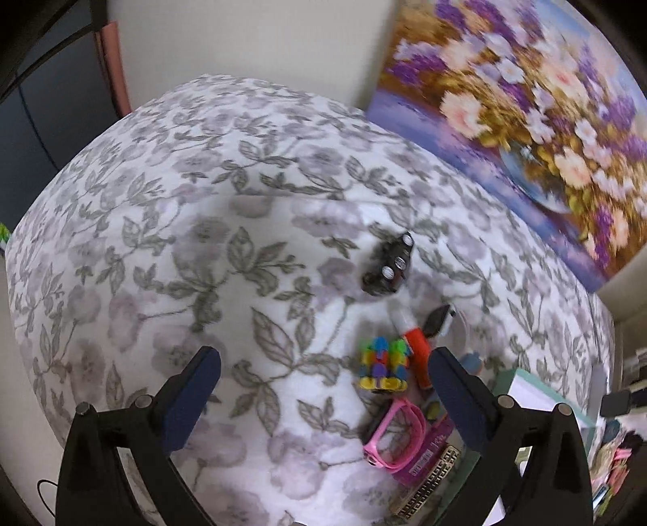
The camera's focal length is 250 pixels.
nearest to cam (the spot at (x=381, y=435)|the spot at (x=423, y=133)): spot at (x=381, y=435)
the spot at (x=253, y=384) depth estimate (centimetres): 18.4
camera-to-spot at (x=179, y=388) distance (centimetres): 7.1
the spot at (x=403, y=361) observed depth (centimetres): 17.5
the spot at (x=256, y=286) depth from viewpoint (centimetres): 22.1
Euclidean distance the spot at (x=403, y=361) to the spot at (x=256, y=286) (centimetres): 14.2
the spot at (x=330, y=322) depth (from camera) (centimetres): 21.5
